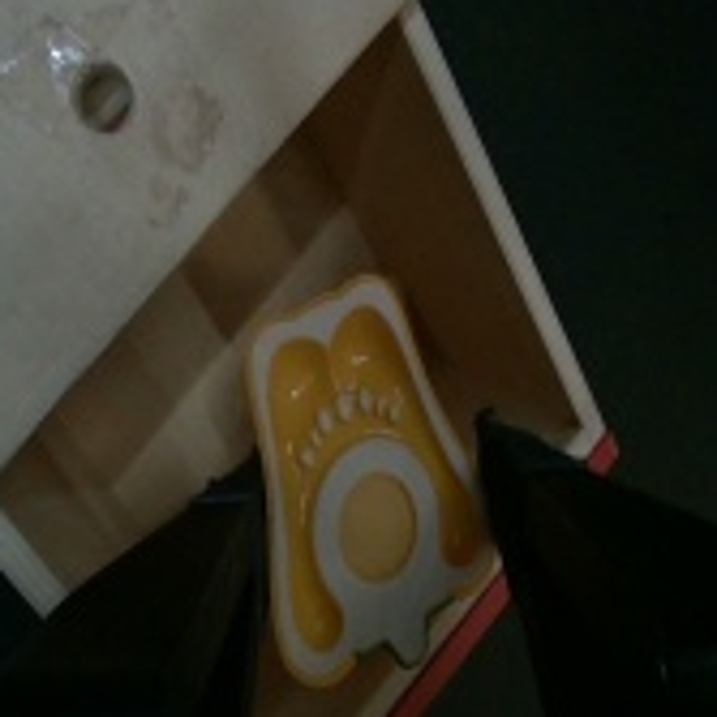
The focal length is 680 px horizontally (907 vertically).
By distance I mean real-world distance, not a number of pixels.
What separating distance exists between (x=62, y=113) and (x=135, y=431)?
103mm

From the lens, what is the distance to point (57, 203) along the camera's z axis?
9.0 centimetres

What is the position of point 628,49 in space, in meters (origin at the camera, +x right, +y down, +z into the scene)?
(0.088, -0.076, 0.218)

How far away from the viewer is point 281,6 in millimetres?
98

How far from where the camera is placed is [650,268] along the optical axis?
0.230 metres

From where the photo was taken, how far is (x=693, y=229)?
23.3 cm

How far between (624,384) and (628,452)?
0.019 m

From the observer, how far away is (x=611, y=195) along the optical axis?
222mm

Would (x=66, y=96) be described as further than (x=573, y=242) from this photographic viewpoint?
No

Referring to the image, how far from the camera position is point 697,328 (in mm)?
238

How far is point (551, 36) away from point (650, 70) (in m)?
0.038

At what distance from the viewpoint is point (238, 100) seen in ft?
0.319

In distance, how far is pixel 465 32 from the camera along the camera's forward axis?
0.202m

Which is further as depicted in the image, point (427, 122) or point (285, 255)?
point (285, 255)

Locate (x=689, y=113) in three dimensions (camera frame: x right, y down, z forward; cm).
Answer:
(11.3, -6.3, 22.8)

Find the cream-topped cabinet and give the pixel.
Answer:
[118,113]

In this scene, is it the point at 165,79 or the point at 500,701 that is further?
the point at 500,701

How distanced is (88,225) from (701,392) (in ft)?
0.727
